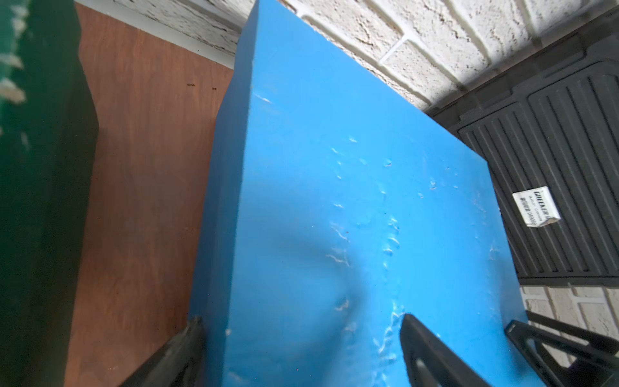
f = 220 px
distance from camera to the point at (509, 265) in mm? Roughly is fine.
252 mm.
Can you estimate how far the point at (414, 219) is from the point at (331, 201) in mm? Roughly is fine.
80 mm.
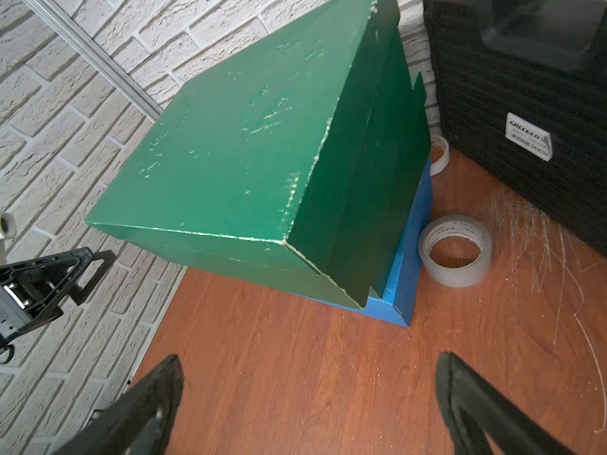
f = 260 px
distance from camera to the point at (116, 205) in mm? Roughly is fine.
308 mm.
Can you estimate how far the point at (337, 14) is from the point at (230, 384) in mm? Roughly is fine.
586 mm.
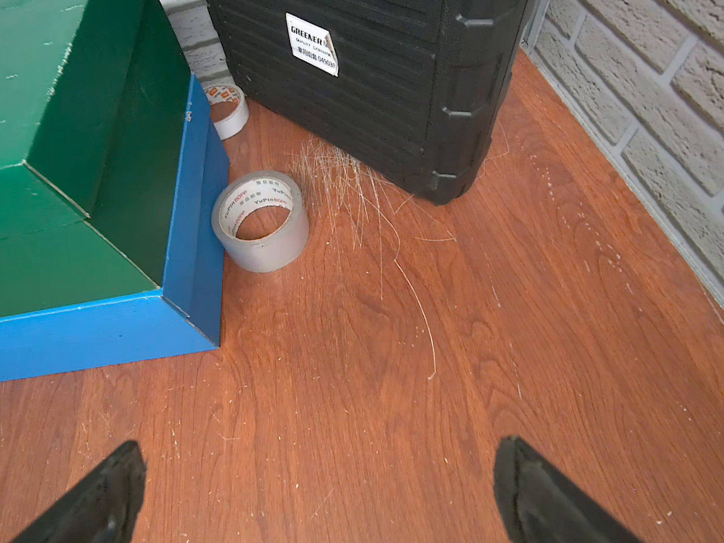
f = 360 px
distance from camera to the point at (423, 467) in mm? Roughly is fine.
292 mm.
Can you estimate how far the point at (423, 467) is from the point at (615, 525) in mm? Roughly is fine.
242 mm.
